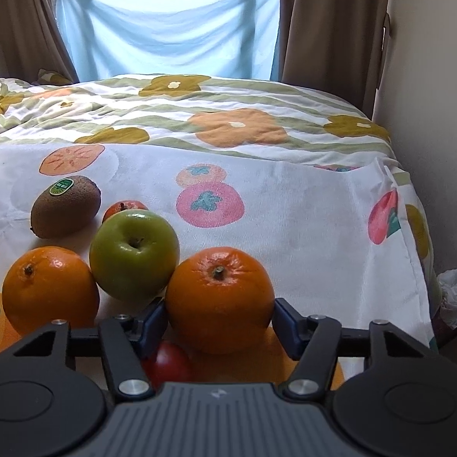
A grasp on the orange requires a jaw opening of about 1.9 inches.
